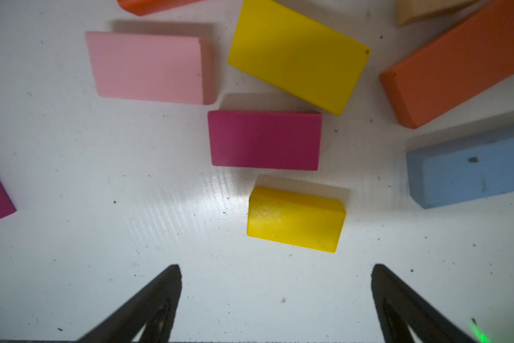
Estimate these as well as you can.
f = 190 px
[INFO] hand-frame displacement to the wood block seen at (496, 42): Right 9.7 cm, up 9.6 cm and forward 3.6 cm.
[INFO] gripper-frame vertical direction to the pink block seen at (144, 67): Up.
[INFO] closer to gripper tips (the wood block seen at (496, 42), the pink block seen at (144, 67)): The pink block.
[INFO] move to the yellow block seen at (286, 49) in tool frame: Right 0.5 cm, up 9.4 cm and forward 4.3 cm.
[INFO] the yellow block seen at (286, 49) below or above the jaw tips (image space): Above.
